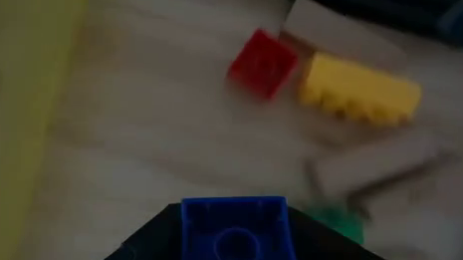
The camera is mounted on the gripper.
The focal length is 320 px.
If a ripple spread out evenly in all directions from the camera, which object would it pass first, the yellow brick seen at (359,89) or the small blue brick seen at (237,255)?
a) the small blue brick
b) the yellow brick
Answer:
a
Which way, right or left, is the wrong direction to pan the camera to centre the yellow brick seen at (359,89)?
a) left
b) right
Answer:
a
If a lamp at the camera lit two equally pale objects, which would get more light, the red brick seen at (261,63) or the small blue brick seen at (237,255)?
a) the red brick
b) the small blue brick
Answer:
b
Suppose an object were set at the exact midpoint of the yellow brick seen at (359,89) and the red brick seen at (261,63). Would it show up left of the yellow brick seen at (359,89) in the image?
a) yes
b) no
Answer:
a
